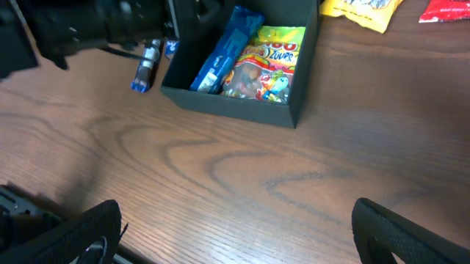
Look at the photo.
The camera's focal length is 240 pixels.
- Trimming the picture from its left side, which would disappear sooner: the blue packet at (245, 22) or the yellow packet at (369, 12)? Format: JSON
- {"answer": "the blue packet"}
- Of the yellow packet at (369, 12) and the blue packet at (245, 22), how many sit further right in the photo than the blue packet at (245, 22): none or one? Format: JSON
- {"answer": "one"}
